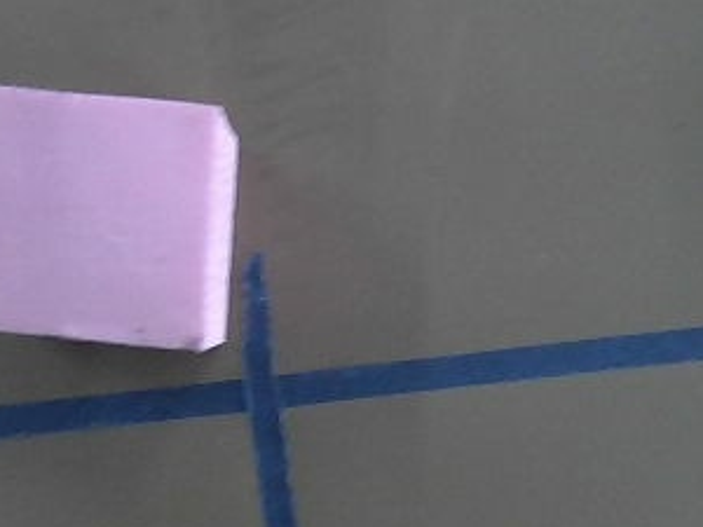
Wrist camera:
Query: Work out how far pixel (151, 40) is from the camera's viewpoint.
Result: 31.9 centimetres
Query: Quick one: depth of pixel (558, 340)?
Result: 32.1 centimetres
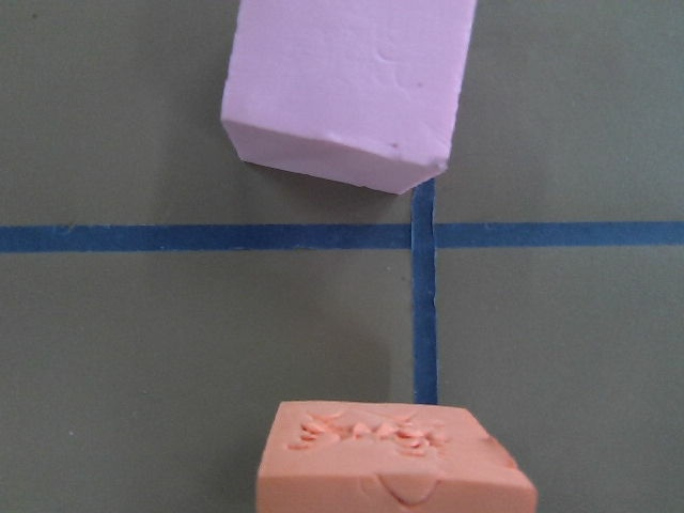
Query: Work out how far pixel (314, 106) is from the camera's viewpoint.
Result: 13.1 centimetres
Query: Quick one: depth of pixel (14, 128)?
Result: 17.7 centimetres
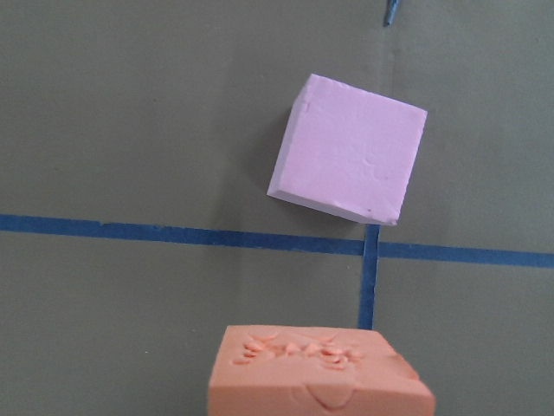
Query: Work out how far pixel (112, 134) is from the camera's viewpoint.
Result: 23.8 centimetres
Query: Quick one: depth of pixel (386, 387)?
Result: 10.7 centimetres
